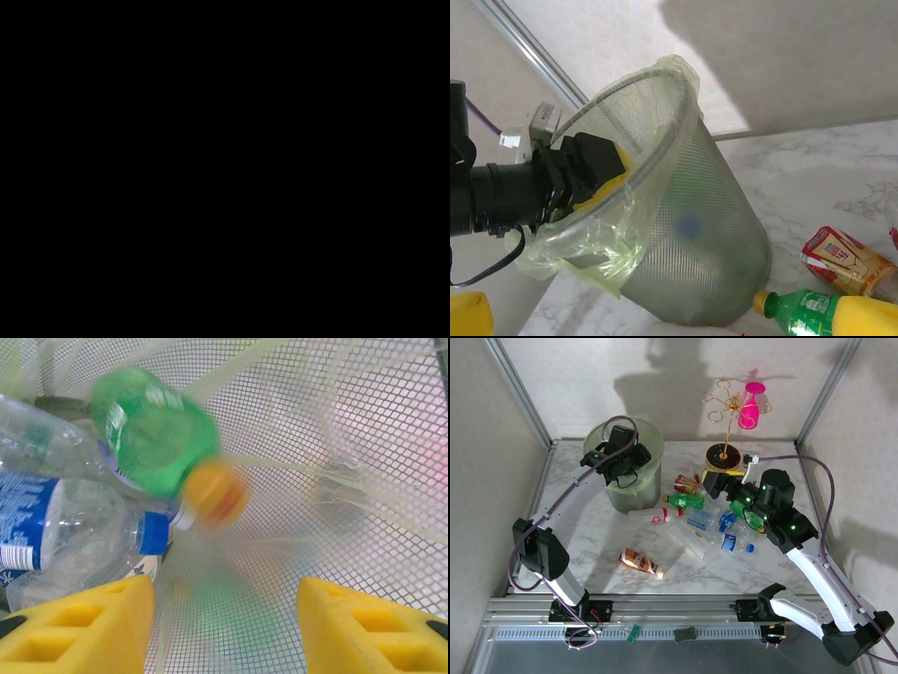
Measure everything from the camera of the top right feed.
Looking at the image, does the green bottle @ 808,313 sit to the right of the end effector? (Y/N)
Y
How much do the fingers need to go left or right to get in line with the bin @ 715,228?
right: 5.4 cm
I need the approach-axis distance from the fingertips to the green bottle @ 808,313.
approximately 20.3 cm
